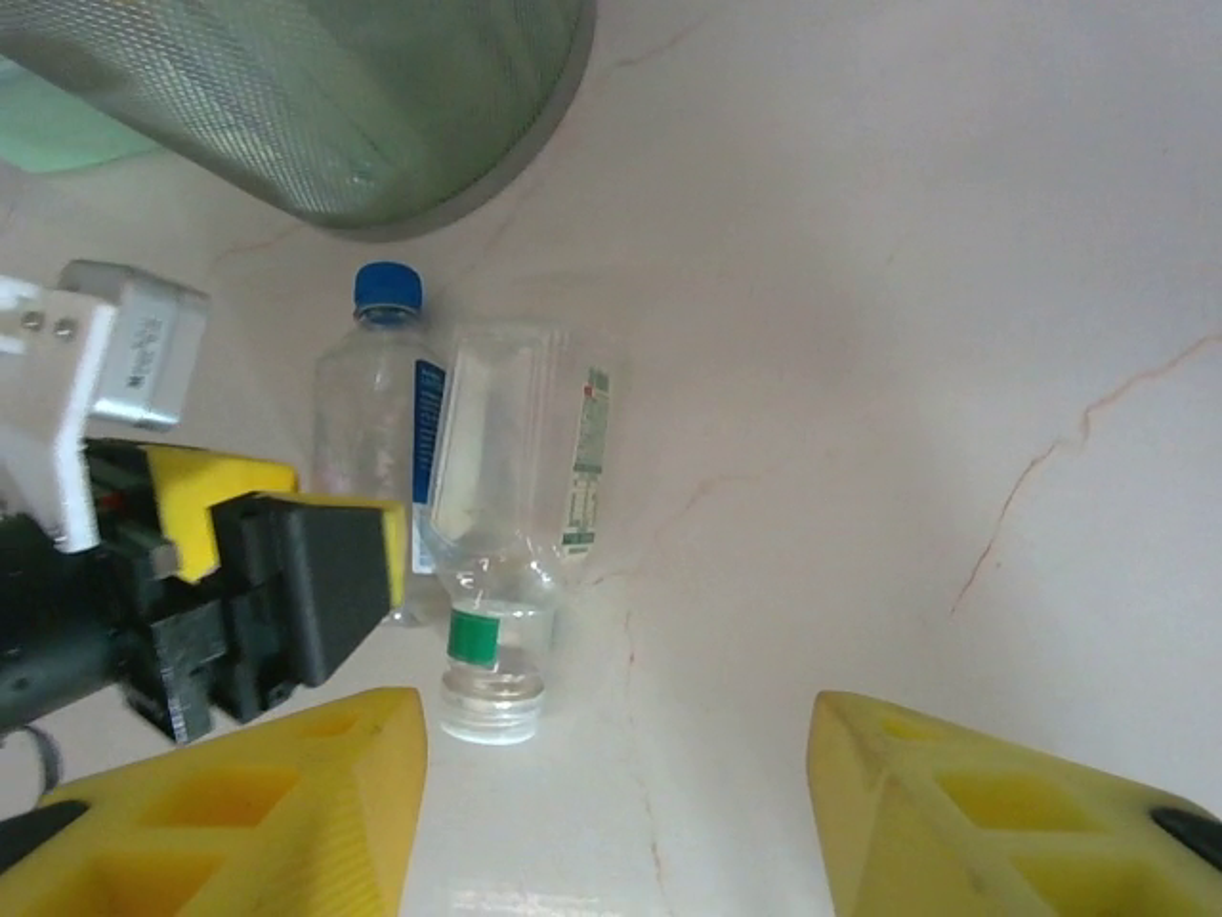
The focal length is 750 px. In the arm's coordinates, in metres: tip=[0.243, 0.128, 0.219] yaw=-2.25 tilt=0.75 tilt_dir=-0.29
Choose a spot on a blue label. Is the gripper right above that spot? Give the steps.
Blue label: at (430, 377)
Where the gripper would land: (798, 659)
Gap right in the image ~ -0.143 m
Gap up in the image ~ 0.115 m
Image right, in the arm's axes = (cos(yaw), sin(yaw)) = (cos(-2.25), sin(-2.25)) = (-0.628, -0.778)
Image up, in the arm's axes = (-sin(yaw), cos(yaw)) = (0.778, -0.628)
Move = gap right * image right + gap up * image up = -0.143 * (-0.628, -0.778) + 0.115 * (0.778, -0.628) = (0.179, 0.039) m
Goal = tip + move = (0.243, 0.128) + (0.179, 0.039) = (0.422, 0.167) m
Distance to move = sqrt(0.179**2 + 0.039**2) = 0.183 m
Lined up (within 0.02 m)? 0.183 >= 0.02, so no
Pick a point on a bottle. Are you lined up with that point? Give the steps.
Bottle: at (527, 400)
Where the gripper would land: (798, 659)
Gap right in the image ~ -0.091 m
Gap up in the image ~ 0.096 m
Image right, in the arm's axes = (cos(yaw), sin(yaw)) = (cos(-2.25), sin(-2.25)) = (-0.628, -0.778)
Image up, in the arm's axes = (-sin(yaw), cos(yaw)) = (0.778, -0.628)
Move = gap right * image right + gap up * image up = -0.091 * (-0.628, -0.778) + 0.096 * (0.778, -0.628) = (0.132, 0.011) m
Goal = tip + move = (0.243, 0.128) + (0.132, 0.011) = (0.375, 0.139) m
Distance to move = sqrt(0.132**2 + 0.011**2) = 0.132 m
Lined up (within 0.02 m)? 0.132 >= 0.02, so no
